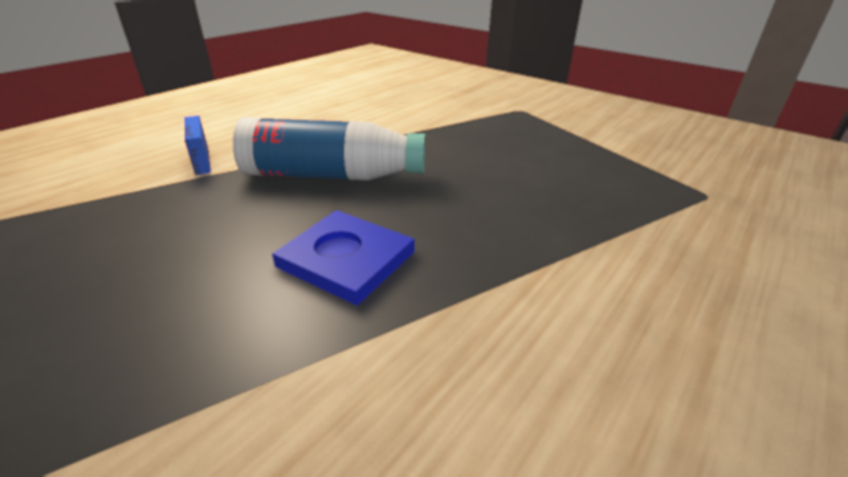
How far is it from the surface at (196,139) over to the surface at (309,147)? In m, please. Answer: 0.093
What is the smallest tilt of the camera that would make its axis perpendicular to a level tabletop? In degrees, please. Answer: 55
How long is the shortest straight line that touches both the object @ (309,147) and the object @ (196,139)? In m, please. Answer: 0.031
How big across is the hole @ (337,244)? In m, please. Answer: 0.029
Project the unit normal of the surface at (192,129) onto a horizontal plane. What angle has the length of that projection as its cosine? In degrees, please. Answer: 88
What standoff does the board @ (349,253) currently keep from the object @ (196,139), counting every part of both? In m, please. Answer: 0.133
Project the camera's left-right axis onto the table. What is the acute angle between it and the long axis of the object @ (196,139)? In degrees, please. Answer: 67
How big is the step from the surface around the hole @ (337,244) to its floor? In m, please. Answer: 0.005
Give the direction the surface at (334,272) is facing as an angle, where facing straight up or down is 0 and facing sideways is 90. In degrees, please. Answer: 1
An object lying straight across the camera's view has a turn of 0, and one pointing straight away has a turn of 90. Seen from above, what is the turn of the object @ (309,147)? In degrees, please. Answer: 4
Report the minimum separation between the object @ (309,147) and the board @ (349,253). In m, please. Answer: 0.047
